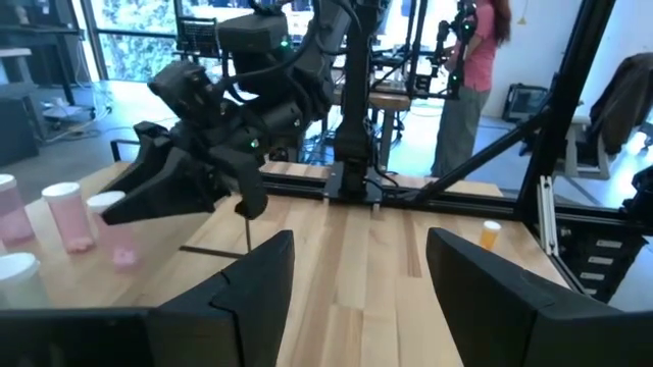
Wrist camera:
1. Estimate the camera's range to the surface at [239, 167].
Approx. 247 millimetres.
2. I'm wondering how far the surface at [578, 65] is from the surface at [292, 99].
Approx. 515 millimetres.
3. Along the viewing direction, how far away is the surface at [505, 265]?
Approx. 76 millimetres.
4. Camera-to-surface at [578, 65] range?
Approx. 553 millimetres.
5. Looking at this photo, what's the depth of the surface at [292, 99]?
Approx. 349 millimetres.
